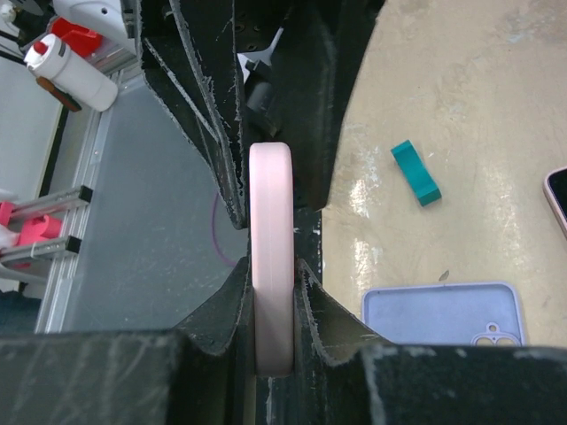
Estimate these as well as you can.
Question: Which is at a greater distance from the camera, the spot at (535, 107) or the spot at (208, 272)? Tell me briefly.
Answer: I'd go with the spot at (208, 272).

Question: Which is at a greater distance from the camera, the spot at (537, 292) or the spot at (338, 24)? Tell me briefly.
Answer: I'd go with the spot at (537, 292).

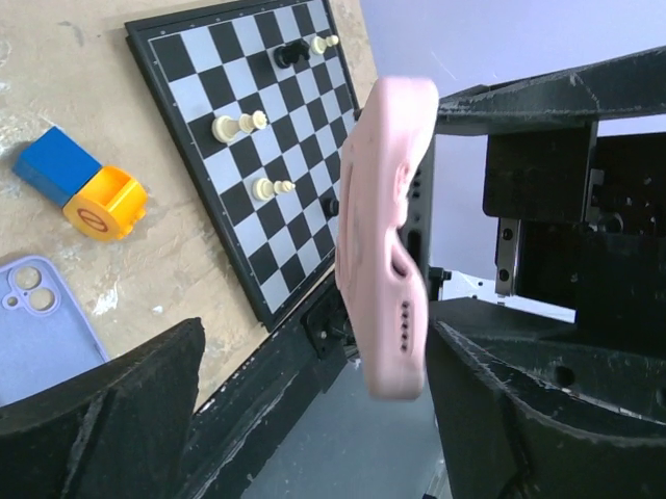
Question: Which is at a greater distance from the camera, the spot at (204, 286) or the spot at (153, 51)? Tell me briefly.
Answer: I'd go with the spot at (204, 286).

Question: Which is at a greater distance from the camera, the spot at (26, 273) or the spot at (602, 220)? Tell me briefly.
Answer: I'd go with the spot at (26, 273).

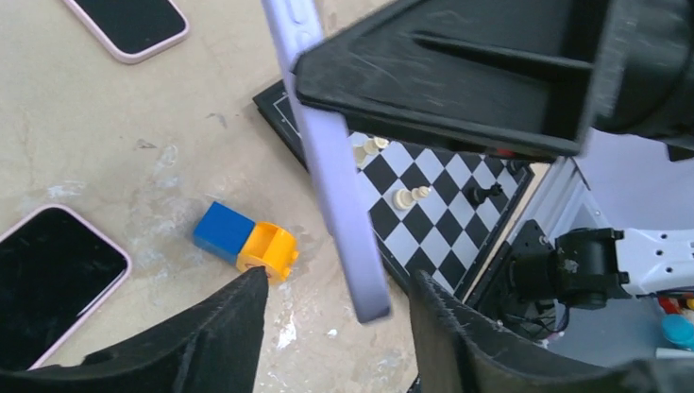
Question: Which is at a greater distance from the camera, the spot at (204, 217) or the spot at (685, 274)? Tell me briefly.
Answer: I'd go with the spot at (685, 274).

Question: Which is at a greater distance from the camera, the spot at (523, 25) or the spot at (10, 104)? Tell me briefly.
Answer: I'd go with the spot at (10, 104).

